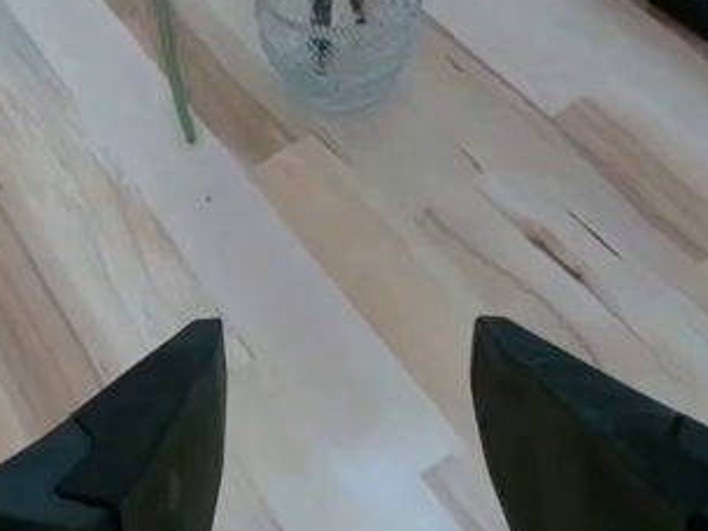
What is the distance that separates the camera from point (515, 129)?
35.6 cm

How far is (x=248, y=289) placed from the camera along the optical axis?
310 mm

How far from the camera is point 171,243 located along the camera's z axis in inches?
12.63

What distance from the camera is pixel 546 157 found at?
34.8 cm

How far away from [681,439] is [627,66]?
340 mm

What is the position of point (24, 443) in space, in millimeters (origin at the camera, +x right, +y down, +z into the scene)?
(-123, 67, 276)

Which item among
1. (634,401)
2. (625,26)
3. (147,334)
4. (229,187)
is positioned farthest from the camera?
(625,26)

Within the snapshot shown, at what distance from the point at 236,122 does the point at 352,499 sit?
0.595 ft

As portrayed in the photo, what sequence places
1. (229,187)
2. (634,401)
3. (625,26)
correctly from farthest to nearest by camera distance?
(625,26), (229,187), (634,401)

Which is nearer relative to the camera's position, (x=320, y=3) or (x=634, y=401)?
(x=634, y=401)

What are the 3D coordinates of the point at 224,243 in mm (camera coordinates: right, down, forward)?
(-56, -10, 321)

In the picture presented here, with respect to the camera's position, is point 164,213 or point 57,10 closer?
point 164,213

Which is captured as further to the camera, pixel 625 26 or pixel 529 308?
pixel 625 26

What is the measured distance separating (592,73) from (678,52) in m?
0.05

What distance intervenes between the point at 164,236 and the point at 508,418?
0.25 m

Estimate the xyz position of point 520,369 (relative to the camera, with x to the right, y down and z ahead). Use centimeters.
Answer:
(1.9, 1.2, 9.0)

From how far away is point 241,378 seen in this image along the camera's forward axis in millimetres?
291

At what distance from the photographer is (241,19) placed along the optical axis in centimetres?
39.2

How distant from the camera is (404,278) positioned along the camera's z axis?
0.32 meters

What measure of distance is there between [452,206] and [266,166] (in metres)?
0.09

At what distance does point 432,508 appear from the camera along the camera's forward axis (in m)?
0.27

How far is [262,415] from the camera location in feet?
0.93
